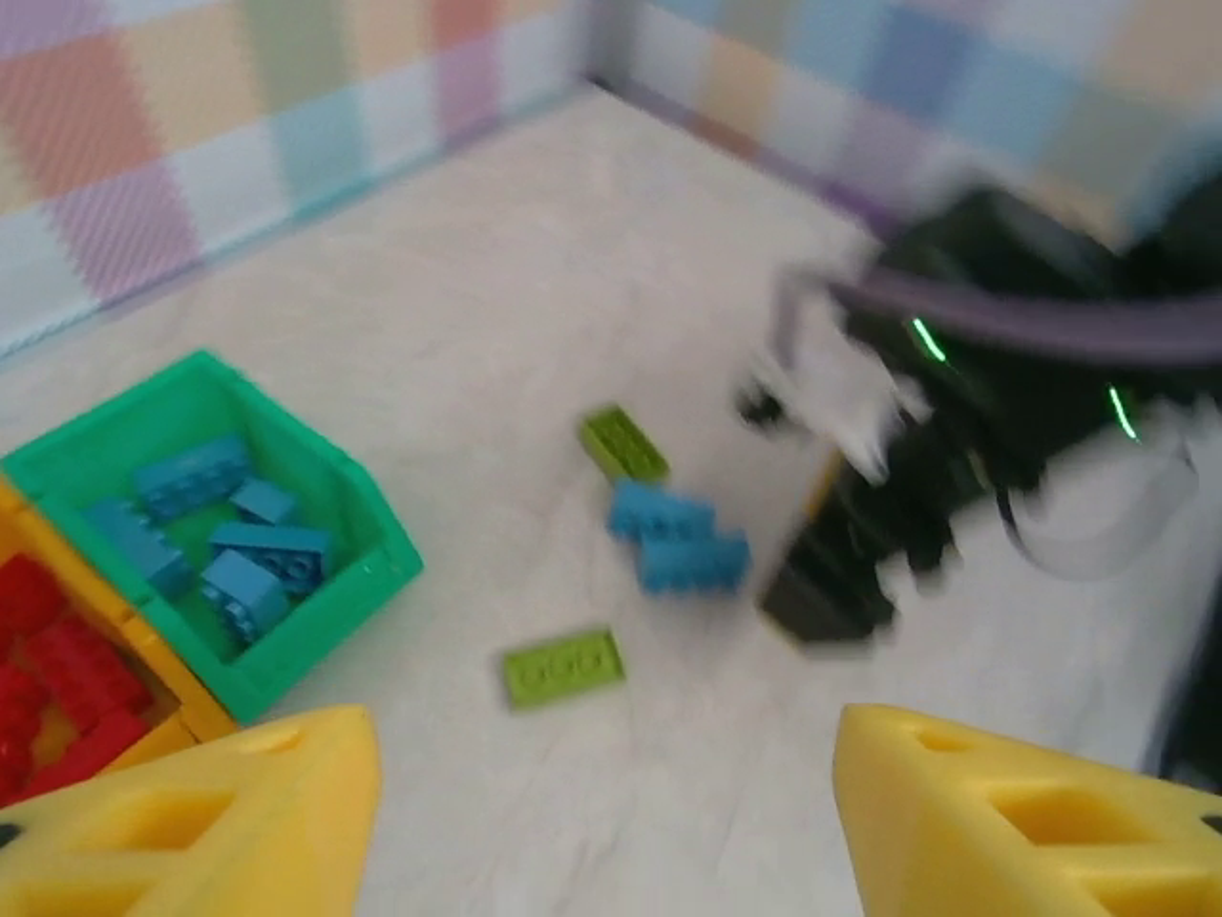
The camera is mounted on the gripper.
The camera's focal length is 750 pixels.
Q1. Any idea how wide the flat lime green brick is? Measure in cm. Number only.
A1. 3.3

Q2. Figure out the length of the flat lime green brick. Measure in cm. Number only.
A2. 6.5

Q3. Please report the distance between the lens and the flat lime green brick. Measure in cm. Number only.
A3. 41.4

